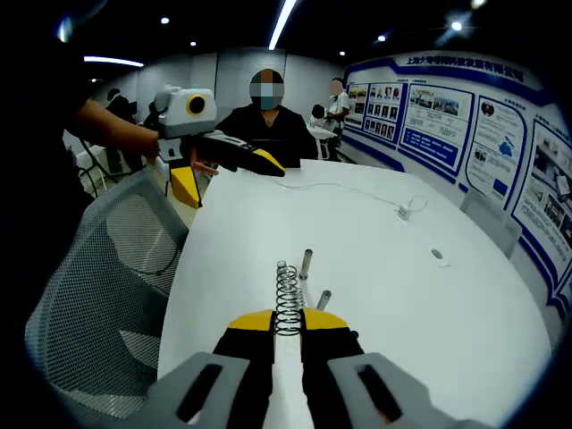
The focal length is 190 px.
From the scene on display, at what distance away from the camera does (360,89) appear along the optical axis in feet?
10.20

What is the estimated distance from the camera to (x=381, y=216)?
0.51m

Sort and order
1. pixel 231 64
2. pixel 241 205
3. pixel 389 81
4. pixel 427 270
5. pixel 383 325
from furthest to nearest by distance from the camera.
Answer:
pixel 231 64 > pixel 389 81 > pixel 241 205 > pixel 427 270 > pixel 383 325

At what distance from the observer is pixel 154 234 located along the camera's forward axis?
0.29m

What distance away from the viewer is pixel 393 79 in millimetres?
2117

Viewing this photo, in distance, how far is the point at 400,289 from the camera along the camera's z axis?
0.29 meters

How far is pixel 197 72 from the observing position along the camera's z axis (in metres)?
3.11

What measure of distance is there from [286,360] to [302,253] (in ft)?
0.67

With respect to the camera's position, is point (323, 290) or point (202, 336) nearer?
point (202, 336)

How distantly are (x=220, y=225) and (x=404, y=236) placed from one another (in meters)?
0.46

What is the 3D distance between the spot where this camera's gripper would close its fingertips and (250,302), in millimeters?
152

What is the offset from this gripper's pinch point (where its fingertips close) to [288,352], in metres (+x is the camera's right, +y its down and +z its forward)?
(-0.005, 0.103, 0.071)

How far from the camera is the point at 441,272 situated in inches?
12.97

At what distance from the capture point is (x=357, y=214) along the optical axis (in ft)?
1.63

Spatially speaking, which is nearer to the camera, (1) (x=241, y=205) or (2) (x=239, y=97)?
(1) (x=241, y=205)

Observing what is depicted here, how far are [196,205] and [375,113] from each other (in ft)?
12.31

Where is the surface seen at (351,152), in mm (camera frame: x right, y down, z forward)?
(1435, -1592, 3955)

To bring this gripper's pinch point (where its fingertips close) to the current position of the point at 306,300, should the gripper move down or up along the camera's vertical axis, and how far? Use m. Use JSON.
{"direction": "down", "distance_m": 0.058}

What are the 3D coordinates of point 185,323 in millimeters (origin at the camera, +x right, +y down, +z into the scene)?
(-143, 141, 203)

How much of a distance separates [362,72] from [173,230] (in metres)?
4.50

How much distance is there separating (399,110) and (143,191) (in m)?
3.29

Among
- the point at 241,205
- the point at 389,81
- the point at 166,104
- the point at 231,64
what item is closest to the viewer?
the point at 166,104

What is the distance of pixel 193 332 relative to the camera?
196 millimetres

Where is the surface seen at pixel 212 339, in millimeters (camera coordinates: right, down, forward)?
(-100, 152, 195)

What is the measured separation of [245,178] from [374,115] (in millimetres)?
3422

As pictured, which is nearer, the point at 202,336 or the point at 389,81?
the point at 202,336

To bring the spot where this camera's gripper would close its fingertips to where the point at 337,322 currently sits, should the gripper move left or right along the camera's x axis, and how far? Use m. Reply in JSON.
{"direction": "right", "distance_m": 0.021}
